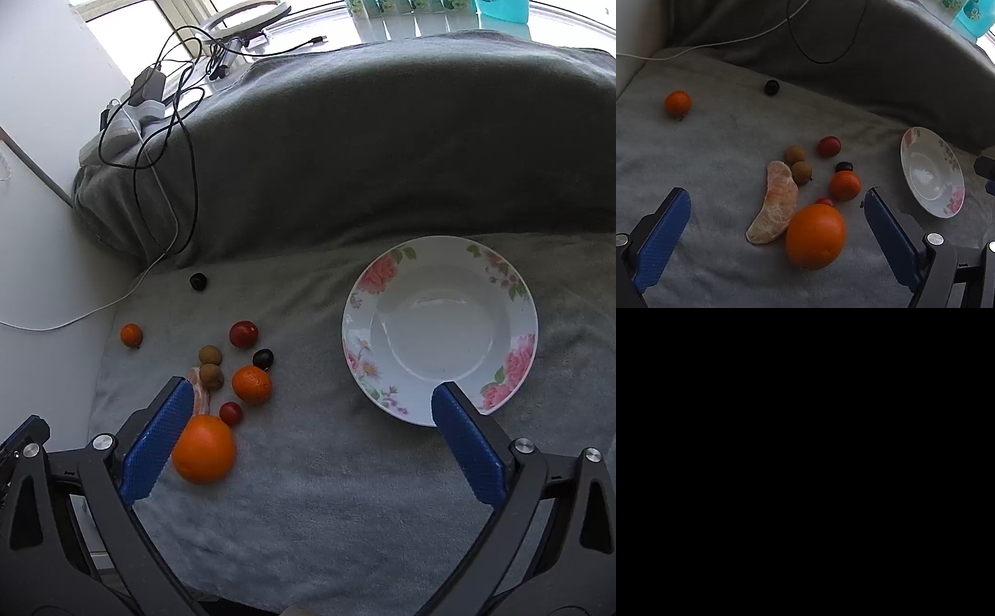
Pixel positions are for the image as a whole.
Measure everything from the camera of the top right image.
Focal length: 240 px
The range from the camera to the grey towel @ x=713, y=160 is 0.288 m.
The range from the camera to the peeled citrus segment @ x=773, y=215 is 0.269 m.
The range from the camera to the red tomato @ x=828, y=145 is 0.341 m.
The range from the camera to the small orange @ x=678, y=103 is 0.277 m.
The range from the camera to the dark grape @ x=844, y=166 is 0.342 m.
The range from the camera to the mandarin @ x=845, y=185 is 0.310 m.
